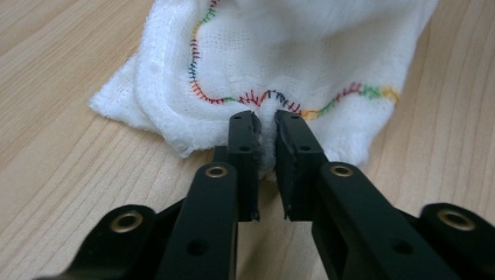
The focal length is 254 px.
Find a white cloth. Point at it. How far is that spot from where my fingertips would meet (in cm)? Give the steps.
Where the fingertips would meet: at (270, 154), depth ~ 11.2 cm
White cloth: at (304, 53), depth ~ 10.2 cm
Ahead = object depth - fingertip depth = 10.2 - 11.2 = -1.0 cm
Right of the fingertips ~ 1.3 cm
Down from the fingertips ~ -4.2 cm
Total distance = sqrt(ahead**2 + right**2 + down**2) = sqrt((-1.0)**2 + 1.3**2 + (-4.2)**2) = 4.5 cm
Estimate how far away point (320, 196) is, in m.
0.072
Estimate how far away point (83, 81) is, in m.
0.126
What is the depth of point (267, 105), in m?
0.102
